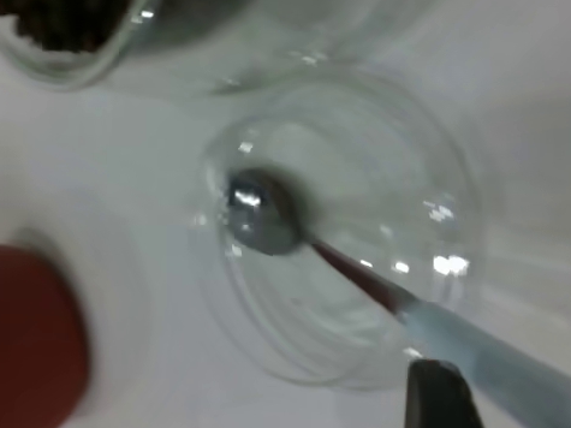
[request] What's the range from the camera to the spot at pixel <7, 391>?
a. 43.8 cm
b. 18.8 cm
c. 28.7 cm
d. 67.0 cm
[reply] c
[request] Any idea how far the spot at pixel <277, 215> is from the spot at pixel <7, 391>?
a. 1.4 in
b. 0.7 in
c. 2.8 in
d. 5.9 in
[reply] d
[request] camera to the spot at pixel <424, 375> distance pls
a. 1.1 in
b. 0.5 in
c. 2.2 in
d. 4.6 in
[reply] d
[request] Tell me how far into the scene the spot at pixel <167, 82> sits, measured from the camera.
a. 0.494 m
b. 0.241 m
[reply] b
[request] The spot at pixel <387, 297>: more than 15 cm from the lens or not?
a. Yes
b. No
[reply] a
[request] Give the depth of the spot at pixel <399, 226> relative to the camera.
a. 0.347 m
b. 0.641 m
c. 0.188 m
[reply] c
